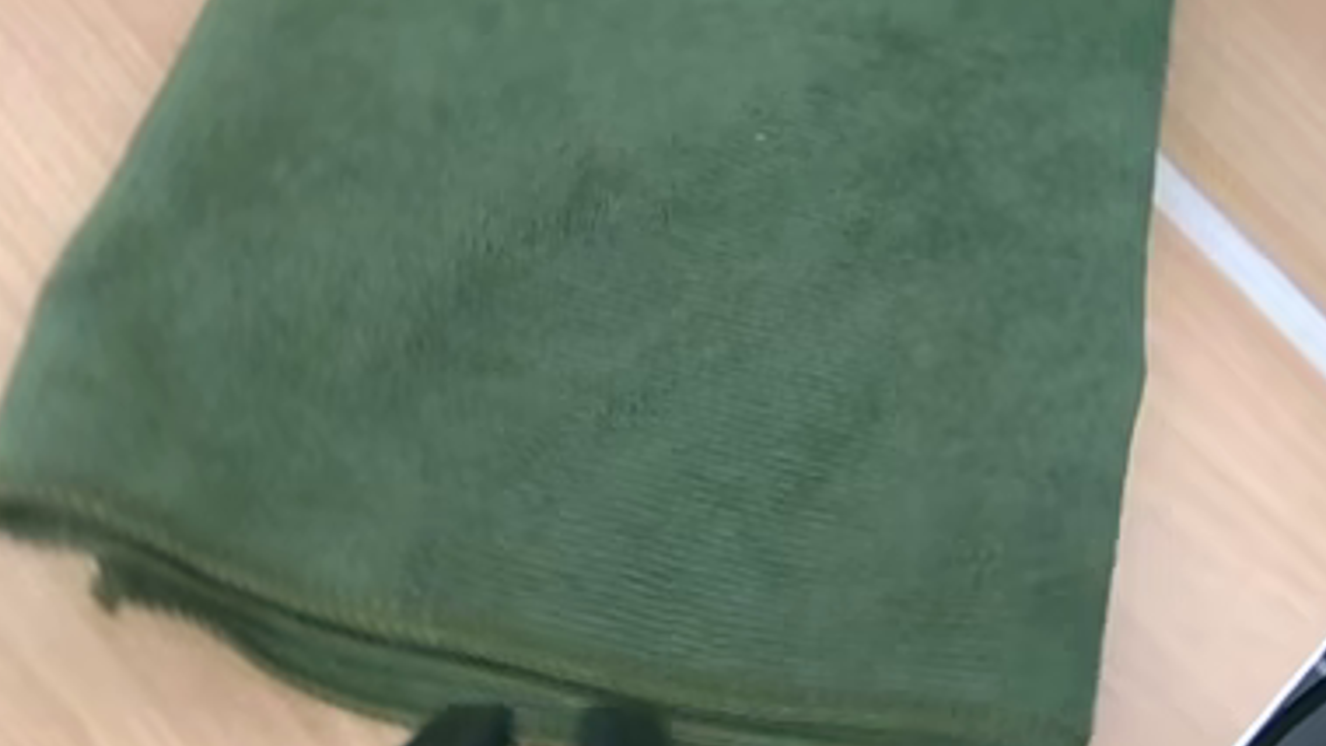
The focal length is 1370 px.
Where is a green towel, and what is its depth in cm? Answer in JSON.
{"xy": [596, 288], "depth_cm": 26.2}
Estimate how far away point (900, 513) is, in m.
0.262
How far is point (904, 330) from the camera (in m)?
0.275
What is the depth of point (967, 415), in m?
0.271
